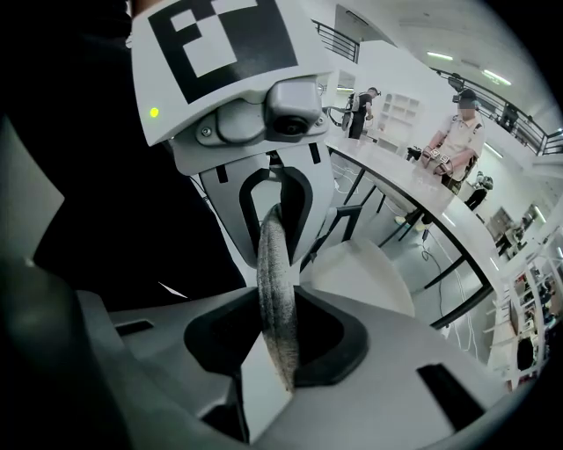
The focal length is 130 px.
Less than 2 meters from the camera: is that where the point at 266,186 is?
Yes.
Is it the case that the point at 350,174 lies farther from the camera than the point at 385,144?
No.
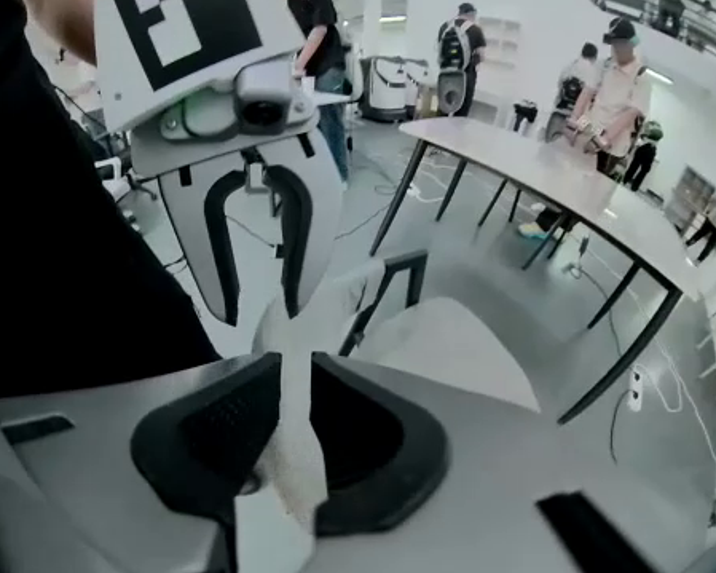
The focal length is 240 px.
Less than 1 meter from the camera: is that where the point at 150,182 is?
No.
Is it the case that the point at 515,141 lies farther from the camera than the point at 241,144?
Yes.
